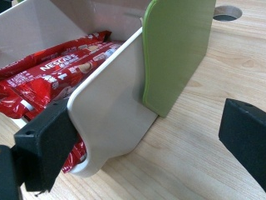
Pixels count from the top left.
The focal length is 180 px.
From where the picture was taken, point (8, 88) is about 140 mm away.
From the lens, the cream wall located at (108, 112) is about 103 mm away.
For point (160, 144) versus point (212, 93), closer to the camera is point (160, 144).
